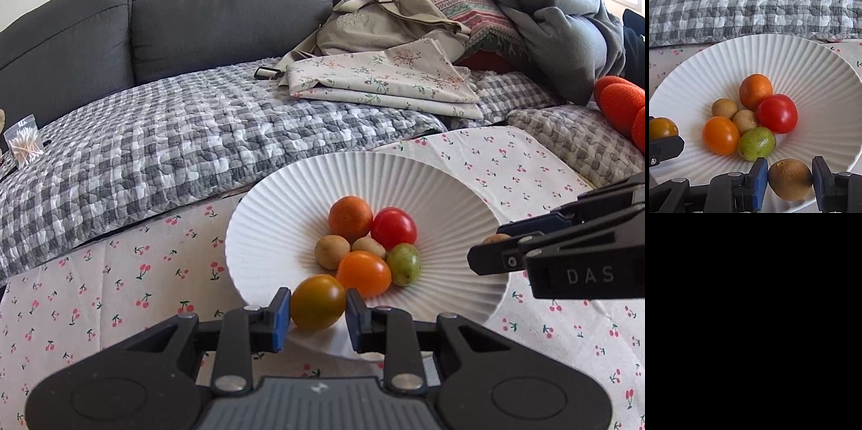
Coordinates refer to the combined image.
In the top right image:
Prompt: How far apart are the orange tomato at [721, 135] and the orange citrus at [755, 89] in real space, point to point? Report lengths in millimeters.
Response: ~57 millimeters

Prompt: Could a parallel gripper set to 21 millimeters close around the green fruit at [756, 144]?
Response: No

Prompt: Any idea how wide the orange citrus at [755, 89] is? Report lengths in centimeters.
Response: ~3.7 centimeters

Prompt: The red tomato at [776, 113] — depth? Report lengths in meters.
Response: ~0.232 meters

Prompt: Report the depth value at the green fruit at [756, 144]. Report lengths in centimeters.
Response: ~21.6 centimeters

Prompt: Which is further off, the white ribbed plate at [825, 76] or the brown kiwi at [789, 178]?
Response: The white ribbed plate

